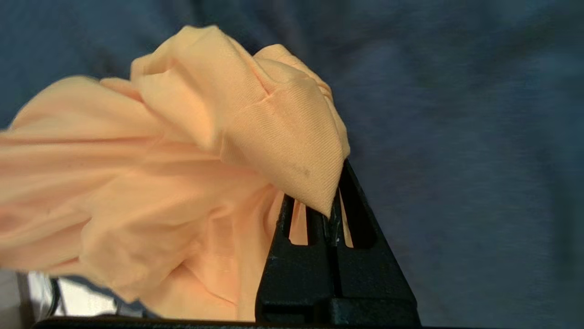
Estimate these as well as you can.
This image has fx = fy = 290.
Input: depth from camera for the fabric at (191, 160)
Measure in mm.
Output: Approximately 146 millimetres.
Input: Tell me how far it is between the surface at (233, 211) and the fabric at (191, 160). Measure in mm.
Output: Approximately 33 millimetres.
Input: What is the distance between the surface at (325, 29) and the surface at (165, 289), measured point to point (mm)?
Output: Best guess: 179 millimetres.
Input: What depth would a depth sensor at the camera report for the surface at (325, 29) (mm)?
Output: Around 180 millimetres.
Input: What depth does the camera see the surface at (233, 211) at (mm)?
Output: I'd say 150 millimetres.
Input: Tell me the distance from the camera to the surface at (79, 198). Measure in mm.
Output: It's 174 millimetres away.
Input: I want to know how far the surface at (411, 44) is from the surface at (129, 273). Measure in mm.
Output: Just about 200 millimetres.
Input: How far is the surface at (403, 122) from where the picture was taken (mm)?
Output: The camera is 180 millimetres from the surface at (403, 122).
